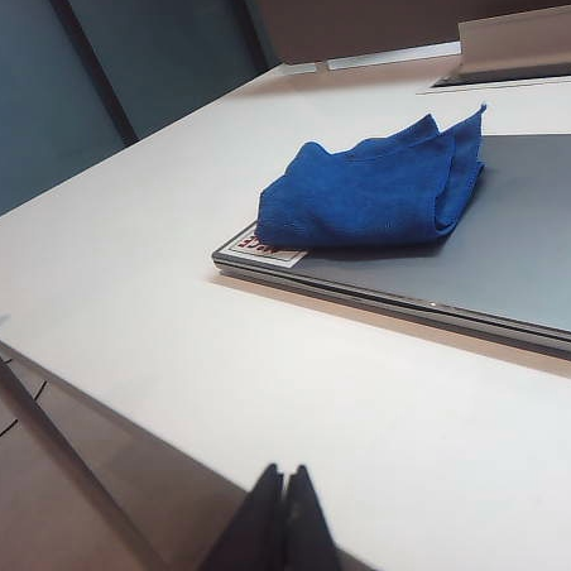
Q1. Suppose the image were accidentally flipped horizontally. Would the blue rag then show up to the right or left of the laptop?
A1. right

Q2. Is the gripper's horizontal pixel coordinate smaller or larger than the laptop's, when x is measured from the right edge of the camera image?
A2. larger

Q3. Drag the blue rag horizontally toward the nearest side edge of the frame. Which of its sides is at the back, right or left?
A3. left

